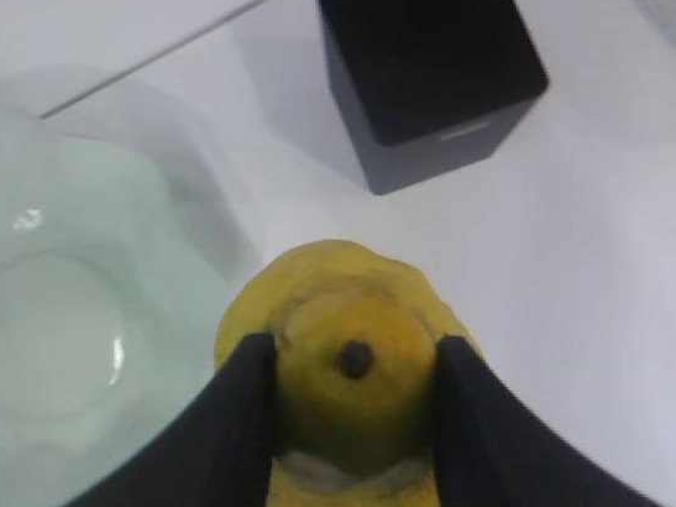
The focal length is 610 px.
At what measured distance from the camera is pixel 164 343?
1.089 ft

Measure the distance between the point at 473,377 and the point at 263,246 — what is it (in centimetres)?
24.7

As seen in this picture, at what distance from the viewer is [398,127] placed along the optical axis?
23.7 cm

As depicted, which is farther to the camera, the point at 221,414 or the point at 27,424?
the point at 27,424

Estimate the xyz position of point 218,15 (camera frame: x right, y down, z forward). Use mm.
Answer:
(-70, -139, 351)

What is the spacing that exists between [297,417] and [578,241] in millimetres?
269

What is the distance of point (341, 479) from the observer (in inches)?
4.25

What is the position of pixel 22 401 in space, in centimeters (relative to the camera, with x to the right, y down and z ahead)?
(-16.7, 7.8, 33.1)

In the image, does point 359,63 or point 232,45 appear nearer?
point 359,63

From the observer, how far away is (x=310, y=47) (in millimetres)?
347

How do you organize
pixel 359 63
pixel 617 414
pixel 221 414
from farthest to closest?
1. pixel 617 414
2. pixel 359 63
3. pixel 221 414

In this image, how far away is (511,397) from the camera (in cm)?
9.4

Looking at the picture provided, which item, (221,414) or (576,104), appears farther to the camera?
(576,104)

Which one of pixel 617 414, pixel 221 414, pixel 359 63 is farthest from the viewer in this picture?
pixel 617 414

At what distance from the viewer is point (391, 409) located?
10.4cm

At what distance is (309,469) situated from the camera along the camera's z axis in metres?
0.11

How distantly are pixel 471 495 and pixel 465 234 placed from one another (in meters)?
0.25

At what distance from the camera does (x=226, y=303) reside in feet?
1.10

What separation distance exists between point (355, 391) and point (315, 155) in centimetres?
25.3

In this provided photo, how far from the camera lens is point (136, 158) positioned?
316mm

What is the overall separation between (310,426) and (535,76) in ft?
0.61

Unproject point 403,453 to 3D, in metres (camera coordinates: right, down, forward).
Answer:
(0.011, 0.035, 0.109)

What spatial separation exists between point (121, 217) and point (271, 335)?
9.40 inches
